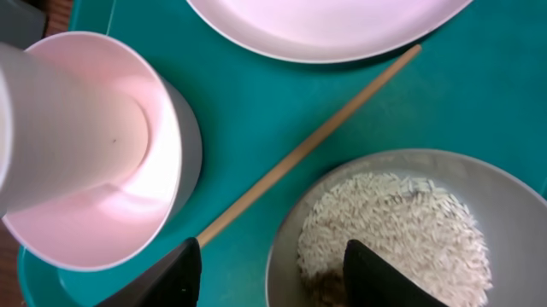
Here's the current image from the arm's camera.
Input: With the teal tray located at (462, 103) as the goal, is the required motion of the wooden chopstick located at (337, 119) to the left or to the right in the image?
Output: right
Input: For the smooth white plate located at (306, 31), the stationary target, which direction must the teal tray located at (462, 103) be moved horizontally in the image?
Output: left
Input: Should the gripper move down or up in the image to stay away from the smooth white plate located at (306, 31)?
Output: down
